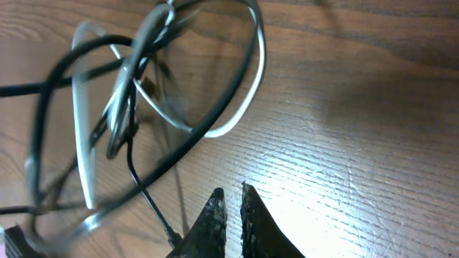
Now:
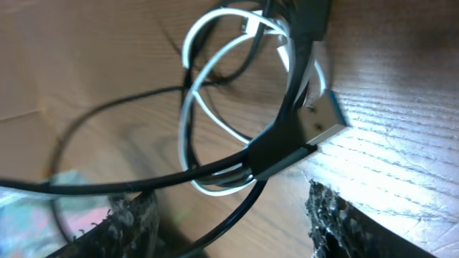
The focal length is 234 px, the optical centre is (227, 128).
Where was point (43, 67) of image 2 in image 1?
out of view
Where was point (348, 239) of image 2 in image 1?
on the gripper
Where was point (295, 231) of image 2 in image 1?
out of view
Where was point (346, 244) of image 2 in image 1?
on the gripper
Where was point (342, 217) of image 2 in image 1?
on the gripper
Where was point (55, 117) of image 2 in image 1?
out of view
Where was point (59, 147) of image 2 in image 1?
out of view
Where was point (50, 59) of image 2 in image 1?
out of view
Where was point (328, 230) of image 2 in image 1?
on the gripper
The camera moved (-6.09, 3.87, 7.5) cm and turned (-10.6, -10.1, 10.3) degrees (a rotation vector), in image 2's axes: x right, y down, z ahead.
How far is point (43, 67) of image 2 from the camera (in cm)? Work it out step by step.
In image 1: out of view, so can't triangulate
Estimated depth ~ 53.5 cm
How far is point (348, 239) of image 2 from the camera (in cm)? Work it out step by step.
In image 1: it moves with the camera, so can't triangulate
Estimated depth ~ 7.5 cm
